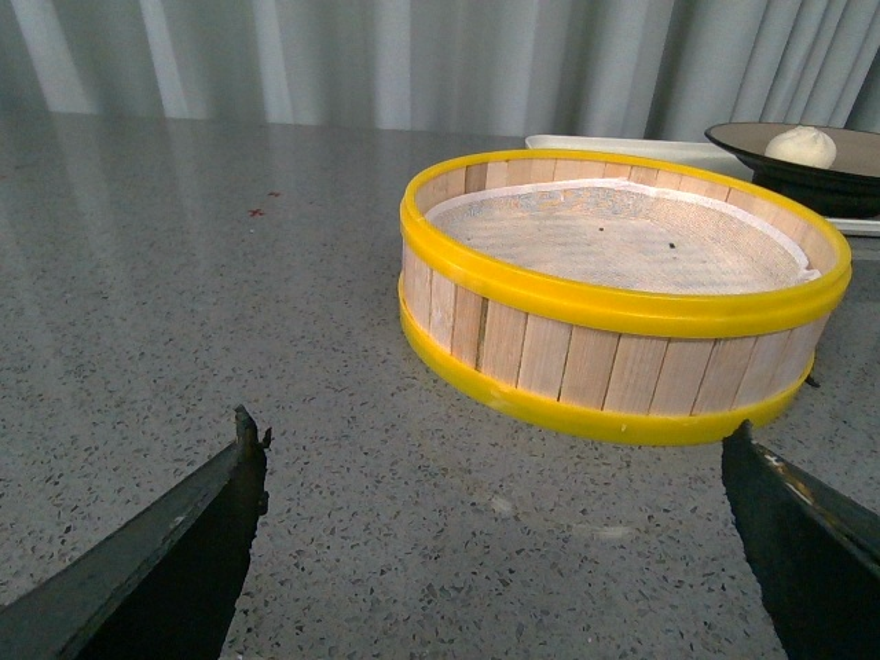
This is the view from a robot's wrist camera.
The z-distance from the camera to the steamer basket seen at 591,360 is 20.5 centimetres.
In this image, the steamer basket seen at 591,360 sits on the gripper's right.
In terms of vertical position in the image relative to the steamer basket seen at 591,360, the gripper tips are further down.
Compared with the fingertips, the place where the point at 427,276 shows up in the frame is higher.
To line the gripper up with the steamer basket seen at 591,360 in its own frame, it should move 4.8 centimetres right and 4.1 centimetres down.
